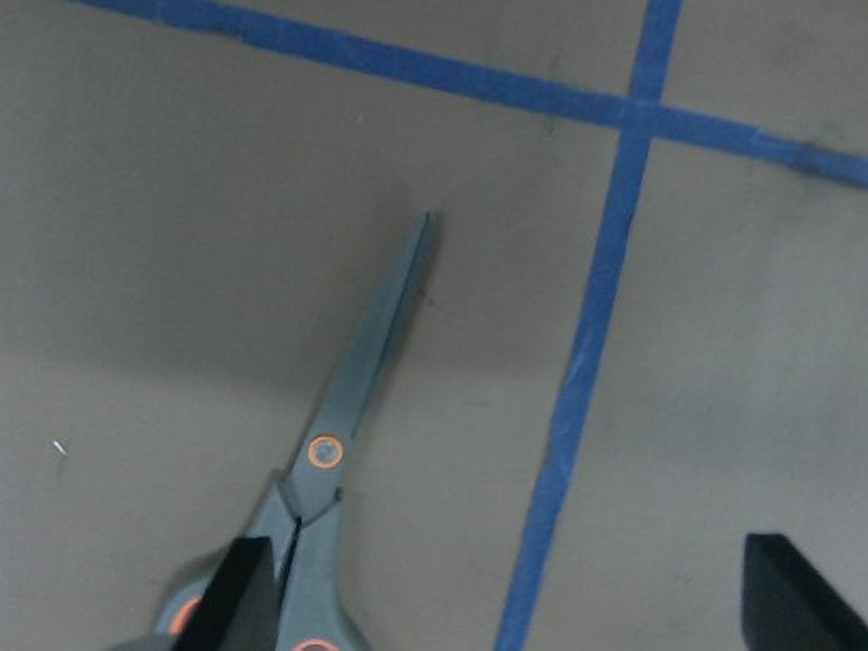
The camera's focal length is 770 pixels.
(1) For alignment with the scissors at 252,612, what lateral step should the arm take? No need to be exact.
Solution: 4 cm to the left, approximately.
